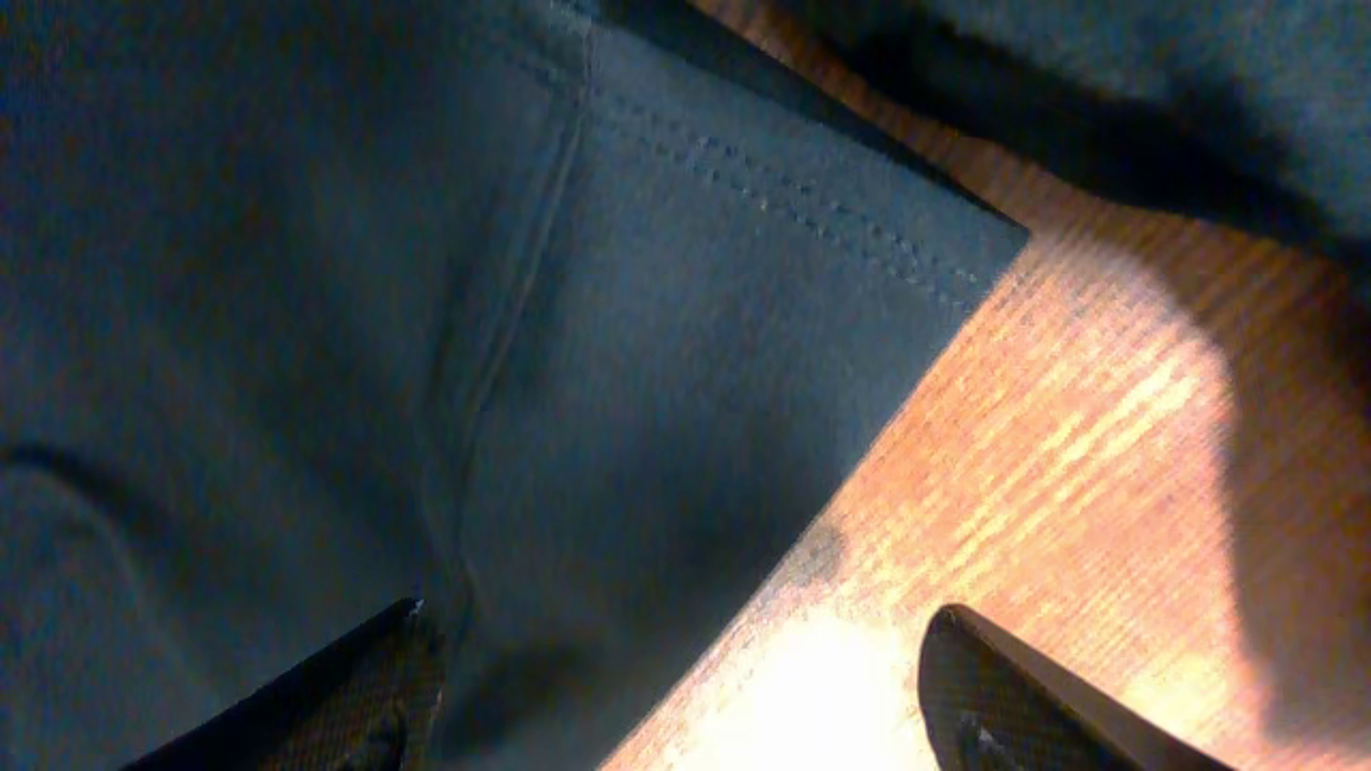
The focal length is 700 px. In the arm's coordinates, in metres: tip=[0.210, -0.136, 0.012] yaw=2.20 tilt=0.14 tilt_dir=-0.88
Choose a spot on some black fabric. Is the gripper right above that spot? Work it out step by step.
Black fabric: at (1226, 86)
Where the gripper would land: (696, 546)
Offset right in the picture ≈ 0.041 m
Offset up in the picture ≈ 0.070 m
Picture right, in the arm's axes = (cos(yaw), sin(yaw)) = (cos(2.20), sin(2.20)) = (-0.589, 0.808)
Picture up, in the arm's axes = (-sin(yaw), cos(yaw)) = (-0.808, -0.589)
Move = offset right × picture right + offset up × picture up = 0.041 × (-0.589, 0.808) + 0.070 × (-0.808, -0.589) = (-0.081, -0.008) m
Target = tip + move = (0.210, -0.136) + (-0.081, -0.008) = (0.129, -0.144) m
Length of the move = √((-0.081)² + (-0.008)²) = 0.081 m
Lined up (within 0.02 m)? 0.081 ≥ 0.02, so no
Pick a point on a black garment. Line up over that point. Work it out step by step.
Black garment: at (483, 311)
Where the gripper would land: (696, 546)
Offset right in the picture ≈ -0.032 m
Offset up in the picture ≈ 0.038 m
Picture right, in the arm's axes = (cos(yaw), sin(yaw)) = (cos(2.20), sin(2.20)) = (-0.589, 0.808)
Picture up, in the arm's axes = (-sin(yaw), cos(yaw)) = (-0.808, -0.589)
Move = offset right × picture right + offset up × picture up = -0.032 × (-0.589, 0.808) + 0.038 × (-0.808, -0.589) = (-0.012, -0.048) m
Target = tip + move = (0.210, -0.136) + (-0.012, -0.048) = (0.198, -0.184) m
Length of the move = √((-0.012)² + (-0.048)²) = 0.049 m
Lined up to begin with (within 0.02 m)? 0.049 ≥ 0.02, so no
